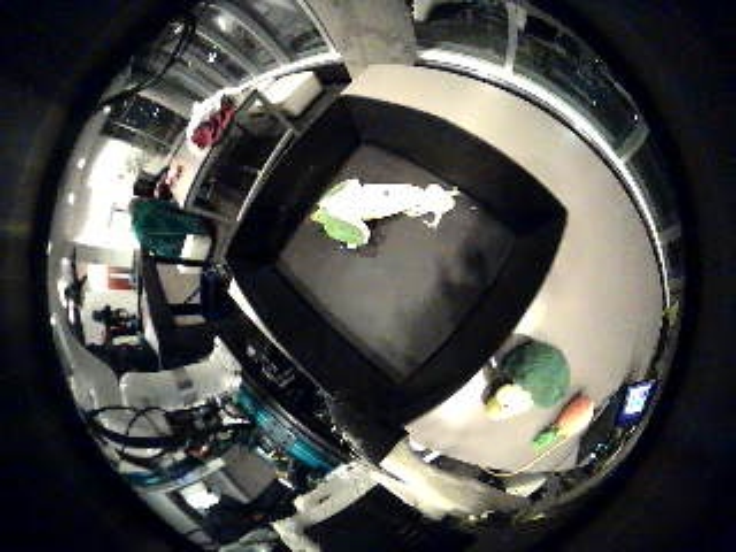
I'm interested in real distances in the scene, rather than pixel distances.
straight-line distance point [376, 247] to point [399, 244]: 0.04 metres.
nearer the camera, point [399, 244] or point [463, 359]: Point [463, 359].
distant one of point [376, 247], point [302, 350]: Point [376, 247].
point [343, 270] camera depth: 0.34 metres.
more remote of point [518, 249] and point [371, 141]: Point [371, 141].
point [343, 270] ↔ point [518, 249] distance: 0.32 metres.
